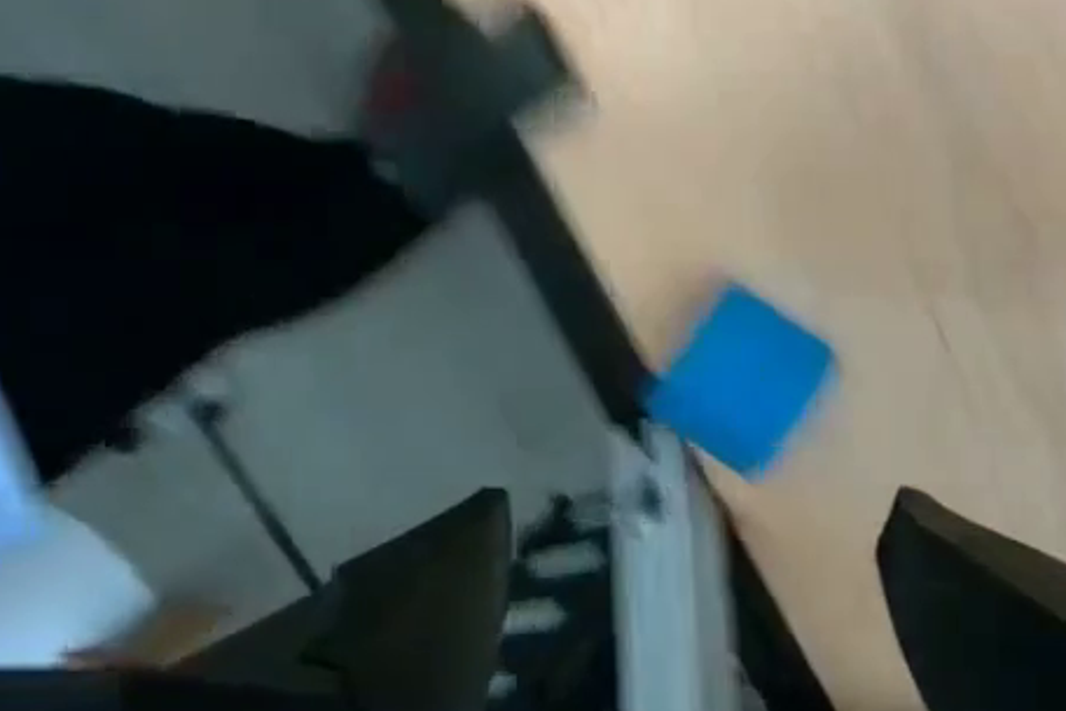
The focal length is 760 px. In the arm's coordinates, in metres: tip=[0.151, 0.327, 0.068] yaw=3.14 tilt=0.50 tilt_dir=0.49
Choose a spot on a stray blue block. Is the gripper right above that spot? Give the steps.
Stray blue block: pixel (739, 377)
Spot straight below the gripper: (826, 302)
Gap right in the picture: about -0.015 m
Gap up in the picture: about -0.016 m
Picture right, in the arm's axes = (cos(yaw), sin(yaw)) = (cos(3.14), sin(3.14)) = (-1.000, 0.002)
Picture up, in the arm's axes = (-sin(yaw), cos(yaw)) = (-0.002, -1.000)
Move = gap right * picture right + gap up * picture up = -0.015 * (-1.000, 0.002) + (-0.016) * (-0.002, -1.000) = (0.015, 0.016) m
Goal = tip + move = (0.151, 0.327) + (0.015, 0.016) = (0.166, 0.343) m
Distance to move = sqrt(0.015^2 + 0.016^2) = 0.022 m
Lined up (within 0.02 m)? 0.022 >= 0.02, so no
